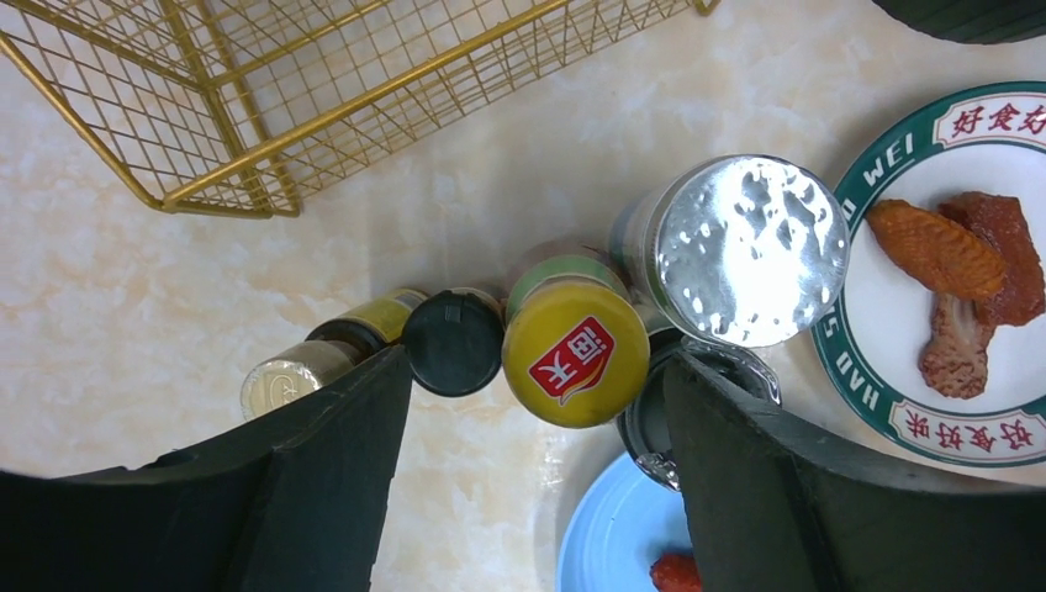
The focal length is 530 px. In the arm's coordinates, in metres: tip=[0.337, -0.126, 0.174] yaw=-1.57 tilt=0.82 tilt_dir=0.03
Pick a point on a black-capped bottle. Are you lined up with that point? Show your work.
Black-capped bottle: pixel (454, 342)
Where the gripper would land, going straight down: (531, 365)
Offset right in the image ≈ -0.031 m
Offset up in the image ≈ -0.001 m
Image right, in the arm's axes = (cos(yaw), sin(yaw)) = (cos(-1.57), sin(-1.57)) = (0.001, -1.000)
Image up, in the arm's axes = (-sin(yaw), cos(yaw)) = (1.000, 0.001)
Move = offset right × image right + offset up × image up = -0.031 × (0.001, -1.000) + (-0.001) × (1.000, 0.001) = (-0.001, 0.031) m
New position = tip + move = (0.337, -0.126) + (-0.001, 0.031) = (0.336, -0.095) m
Distance to move = √((-0.001)² + 0.031²) = 0.031 m
Lined up (within 0.02 m)? 0.031 ≥ 0.02, so no
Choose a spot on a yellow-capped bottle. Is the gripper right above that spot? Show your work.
Yellow-capped bottle: pixel (575, 352)
Where the gripper would land, going straight down: (531, 365)
Offset right in the image ≈ 0.010 m
Offset up in the image ≈ 0.009 m
Image right, in the arm's axes = (cos(yaw), sin(yaw)) = (cos(-1.57), sin(-1.57)) = (0.001, -1.000)
Image up, in the arm's axes = (-sin(yaw), cos(yaw)) = (1.000, 0.001)
Move = offset right × image right + offset up × image up = 0.010 × (0.001, -1.000) + 0.009 × (1.000, 0.001) = (0.009, -0.010) m
New position = tip + move = (0.337, -0.126) + (0.009, -0.010) = (0.346, -0.136) m
Distance to move = √(0.009² + (-0.010)²) = 0.013 m
Lined up (within 0.02 m)? 0.013 < 0.02, so yes
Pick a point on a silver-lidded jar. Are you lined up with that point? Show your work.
Silver-lidded jar: pixel (751, 247)
Where the gripper would land, going straight down: (531, 365)
Offset right in the image ≈ 0.062 m
Offset up in the image ≈ 0.034 m
Image right, in the arm's axes = (cos(yaw), sin(yaw)) = (cos(-1.57), sin(-1.57)) = (0.001, -1.000)
Image up, in the arm's axes = (-sin(yaw), cos(yaw)) = (1.000, 0.001)
Move = offset right × image right + offset up × image up = 0.062 × (0.001, -1.000) + 0.034 × (1.000, 0.001) = (0.034, -0.062) m
New position = tip + move = (0.337, -0.126) + (0.034, -0.062) = (0.371, -0.188) m
Distance to move = √(0.034² + (-0.062)²) = 0.071 m
Lined up (within 0.02 m)? 0.071 ≥ 0.02, so no
